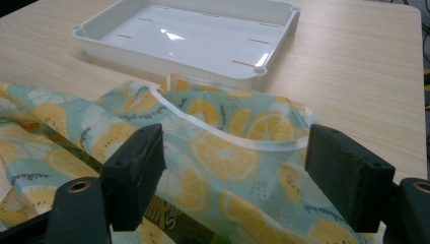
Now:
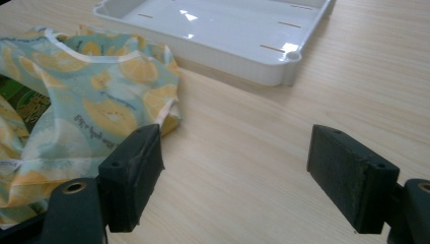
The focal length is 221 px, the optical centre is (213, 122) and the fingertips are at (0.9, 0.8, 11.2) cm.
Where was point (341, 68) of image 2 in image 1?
[304, 79]
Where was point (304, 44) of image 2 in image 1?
[270, 59]
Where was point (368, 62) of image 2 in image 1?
[328, 73]
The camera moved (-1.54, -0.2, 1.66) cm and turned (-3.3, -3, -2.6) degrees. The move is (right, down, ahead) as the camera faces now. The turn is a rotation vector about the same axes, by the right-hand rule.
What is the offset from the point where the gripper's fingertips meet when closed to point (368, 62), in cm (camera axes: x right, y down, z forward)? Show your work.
Same point in image 1: (328, 73)
Lens distortion: small, but the shift is too small to rely on once the turn is undone
Estimated depth: about 27.1 cm
Right of the camera: about 19.2 cm
Down from the camera: about -7.4 cm
Offset = (right, down, depth) - fingertips = (19.2, -7.4, 27.1) - (0.9, 0.8, 11.2) = (18.3, -8.2, 15.9) cm
Between the fingers? no
